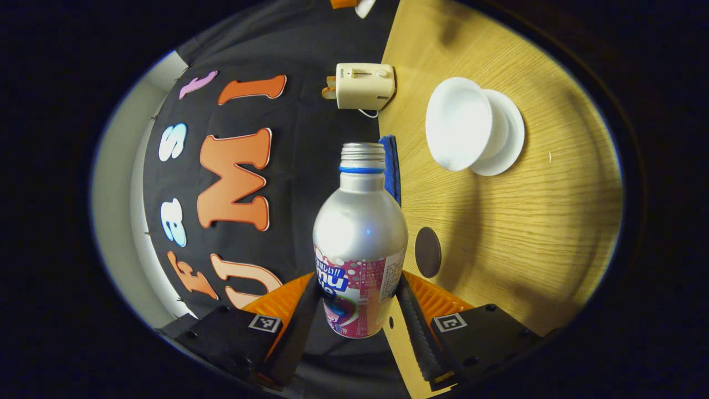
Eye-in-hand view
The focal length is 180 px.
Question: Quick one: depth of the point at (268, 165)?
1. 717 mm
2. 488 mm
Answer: 2

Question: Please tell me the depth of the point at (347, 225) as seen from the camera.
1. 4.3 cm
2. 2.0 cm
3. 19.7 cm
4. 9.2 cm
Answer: 4

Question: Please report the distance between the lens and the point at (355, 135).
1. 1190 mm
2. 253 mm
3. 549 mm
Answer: 3

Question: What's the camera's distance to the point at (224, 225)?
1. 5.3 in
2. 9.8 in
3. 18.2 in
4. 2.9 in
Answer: 3

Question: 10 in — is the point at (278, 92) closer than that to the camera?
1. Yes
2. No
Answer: 2

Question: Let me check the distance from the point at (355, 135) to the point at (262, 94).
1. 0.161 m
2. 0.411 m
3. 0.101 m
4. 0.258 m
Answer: 2

